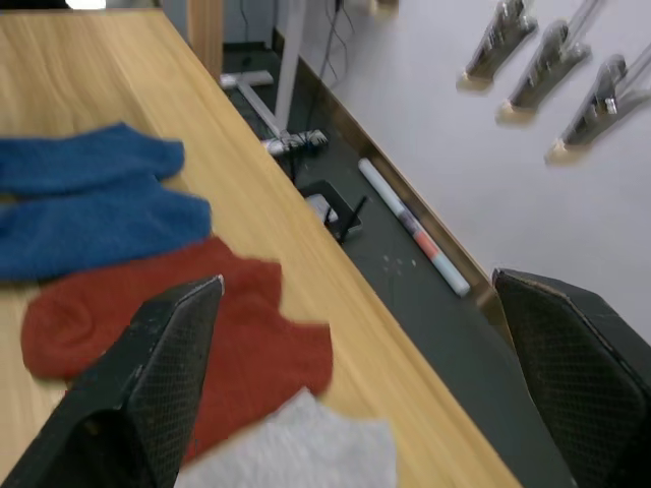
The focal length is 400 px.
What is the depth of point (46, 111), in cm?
43.0
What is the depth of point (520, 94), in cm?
24.6
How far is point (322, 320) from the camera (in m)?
0.321
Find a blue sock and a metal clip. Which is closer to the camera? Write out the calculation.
Blue sock: at (132, 219), depth ≈ 34.1 cm
Metal clip: at (559, 55), depth ≈ 21.2 cm
Comparison: 21.2 < 34.1
Answer: metal clip
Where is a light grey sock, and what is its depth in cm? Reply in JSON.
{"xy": [306, 446], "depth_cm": 25.7}
